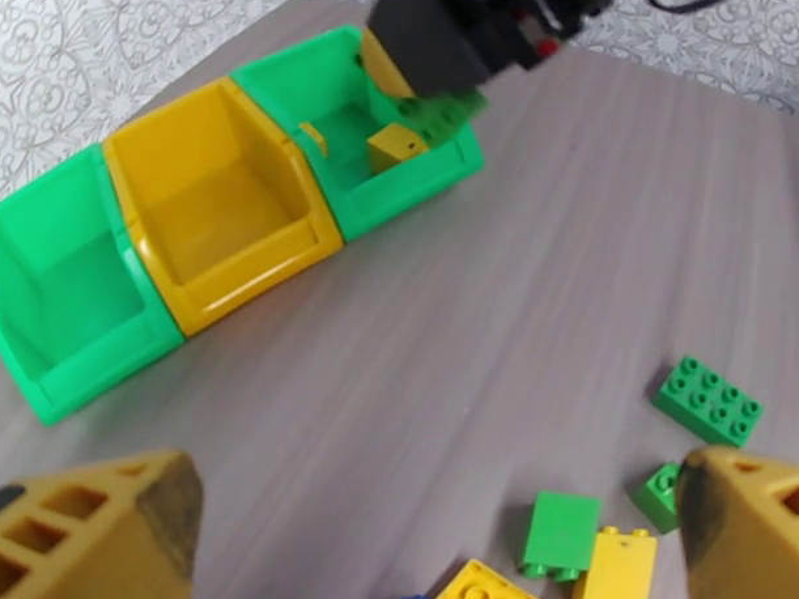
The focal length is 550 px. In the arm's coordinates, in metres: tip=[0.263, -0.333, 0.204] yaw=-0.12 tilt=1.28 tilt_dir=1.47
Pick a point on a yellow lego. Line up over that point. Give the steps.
Yellow lego: at (617, 581)
Spot straight below the gripper: (447, 596)
Gap right in the image ≈ 0.080 m
Gap up in the image ≈ -0.002 m
Image right, in the arm's axes = (cos(yaw), sin(yaw)) = (cos(-0.12), sin(-0.12)) = (0.993, -0.120)
Image up, in the arm's axes = (-sin(yaw), cos(yaw)) = (0.120, 0.993)
Move = gap right * image right + gap up * image up = 0.080 * (0.993, -0.120) + (-0.002) * (0.120, 0.993) = (0.079, -0.012) m
New position = tip + move = (0.263, -0.333) + (0.079, -0.012) = (0.342, -0.345) m
Length of the move = sqrt(0.079^2 + (-0.012)^2) = 0.080 m
Lined up before the move (within 0.02 m)? 0.080 >= 0.02, so no
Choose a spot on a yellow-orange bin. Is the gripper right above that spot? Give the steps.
Yellow-orange bin: at (225, 211)
Spot straight below the gripper: (447, 596)
Gap right in the image ≈ -0.170 m
Gap up in the image ≈ 0.277 m
Image right, in the arm's axes = (cos(yaw), sin(yaw)) = (cos(-0.12), sin(-0.12)) = (0.993, -0.120)
Image up, in the arm's axes = (-sin(yaw), cos(yaw)) = (0.120, 0.993)
Move = gap right * image right + gap up * image up = -0.170 * (0.993, -0.120) + 0.277 * (0.120, 0.993) = (-0.136, 0.295) m
New position = tip + move = (0.263, -0.333) + (-0.136, 0.295) = (0.127, -0.038) m
Length of the move = sqrt((-0.136)^2 + 0.295^2) = 0.325 m
Lined up (within 0.02 m)? 0.325 >= 0.02, so no
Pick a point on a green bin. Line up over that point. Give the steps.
Green bin: at (80, 319)
Spot straight below the gripper: (447, 596)
Gap right in the image ≈ -0.273 m
Gap up in the image ≈ 0.168 m
Image right, in the arm's axes = (cos(yaw), sin(yaw)) = (cos(-0.12), sin(-0.12)) = (0.993, -0.120)
Image up, in the arm's axes = (-sin(yaw), cos(yaw)) = (0.120, 0.993)
Move = gap right * image right + gap up * image up = -0.273 * (0.993, -0.120) + 0.168 * (0.120, 0.993) = (-0.251, 0.200) m
New position = tip + move = (0.263, -0.333) + (-0.251, 0.200) = (0.012, -0.133) m
Length of the move = sqrt((-0.251)^2 + 0.200^2) = 0.321 m
Lined up before the move (within 0.02 m)? 0.321 >= 0.02, so no
